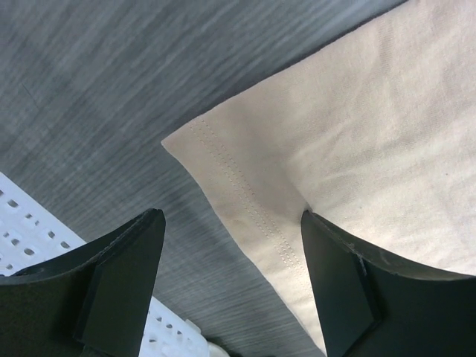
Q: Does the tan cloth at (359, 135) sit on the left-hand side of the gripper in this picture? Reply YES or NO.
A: NO
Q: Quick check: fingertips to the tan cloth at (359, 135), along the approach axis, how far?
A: 13 mm
